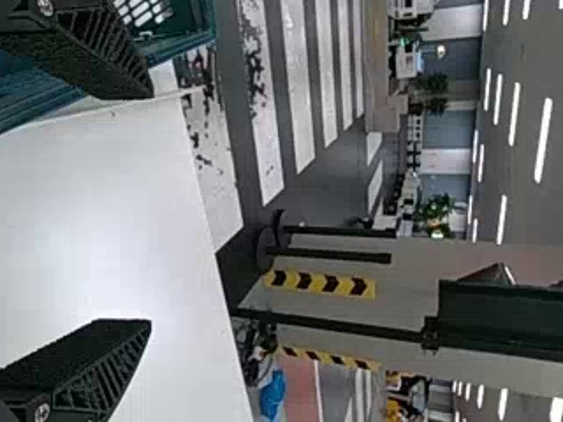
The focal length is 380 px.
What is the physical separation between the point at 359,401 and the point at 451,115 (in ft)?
35.455

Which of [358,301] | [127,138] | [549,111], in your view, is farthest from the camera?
[549,111]

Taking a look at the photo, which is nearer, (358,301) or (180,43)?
(180,43)

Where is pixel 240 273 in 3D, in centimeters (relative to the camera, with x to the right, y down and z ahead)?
(-25.9, 39.5, 243.4)

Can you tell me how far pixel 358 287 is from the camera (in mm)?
2533

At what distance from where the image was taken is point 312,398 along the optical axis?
13.064 ft

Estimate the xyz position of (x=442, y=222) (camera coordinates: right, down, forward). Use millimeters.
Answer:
(4542, 320, 10568)

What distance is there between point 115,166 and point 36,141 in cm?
10.3

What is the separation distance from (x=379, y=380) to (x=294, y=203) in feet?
25.326

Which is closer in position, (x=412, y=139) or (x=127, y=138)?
(x=127, y=138)

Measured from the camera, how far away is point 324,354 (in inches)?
110.72

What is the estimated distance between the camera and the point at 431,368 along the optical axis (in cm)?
250.9

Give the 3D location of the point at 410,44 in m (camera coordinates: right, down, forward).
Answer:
(2.870, -3.693, 8.290)

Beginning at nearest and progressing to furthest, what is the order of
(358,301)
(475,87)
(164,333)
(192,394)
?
(164,333)
(192,394)
(358,301)
(475,87)

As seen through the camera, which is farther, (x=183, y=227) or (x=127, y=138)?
(x=183, y=227)

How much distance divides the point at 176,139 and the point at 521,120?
7.955 metres

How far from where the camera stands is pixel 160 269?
0.570 metres

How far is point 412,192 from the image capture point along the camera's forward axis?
10.995 metres

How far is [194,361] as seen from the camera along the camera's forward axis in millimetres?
659

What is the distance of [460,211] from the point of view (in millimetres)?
13664

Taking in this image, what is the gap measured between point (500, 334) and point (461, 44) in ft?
45.996

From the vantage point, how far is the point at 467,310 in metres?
1.594

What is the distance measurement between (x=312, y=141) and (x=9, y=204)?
3454 mm
